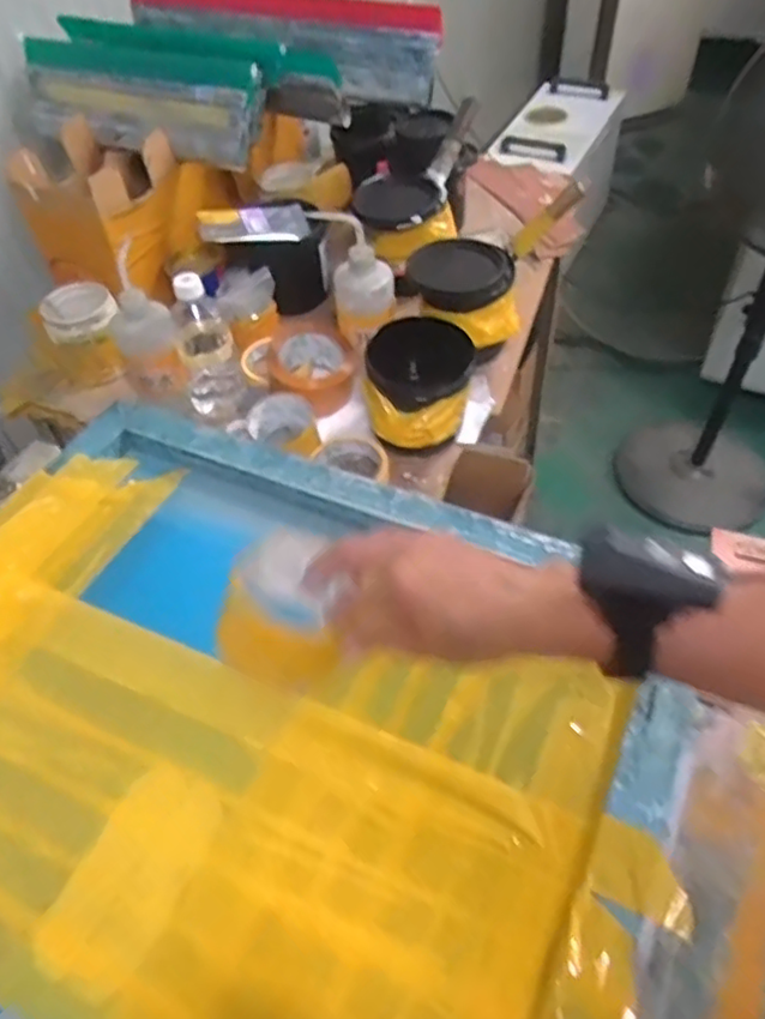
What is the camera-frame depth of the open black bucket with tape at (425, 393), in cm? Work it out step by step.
Edge pixels: (417, 316), (417, 454)
True size across the line of sight ~ 15.9 cm
Size in the image = 454 - 316 = 138 px
Focal length ~ 710 px
Distance from the camera = focal length * true size / size in the image = 710 * 15.9 / 138 = 81.8 cm
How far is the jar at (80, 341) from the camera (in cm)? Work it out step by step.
Edge pixels: (81, 282), (81, 387)
True size across the line of sight ~ 14.4 cm
Size in the image = 387 - 282 = 105 px
Distance from the camera = focal length * true size / size in the image = 710 * 14.4 / 105 = 97.4 cm
